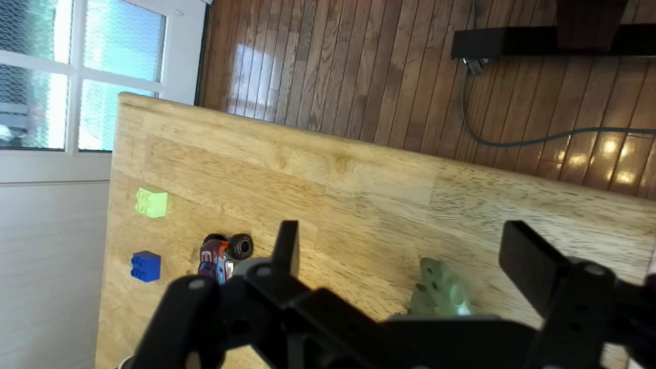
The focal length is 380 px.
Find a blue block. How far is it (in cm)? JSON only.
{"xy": [146, 260], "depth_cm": 48.0}
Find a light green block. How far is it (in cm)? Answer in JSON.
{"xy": [151, 196], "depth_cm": 46.5}
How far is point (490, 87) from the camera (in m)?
1.130
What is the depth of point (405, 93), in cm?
126.8
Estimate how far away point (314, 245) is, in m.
0.363
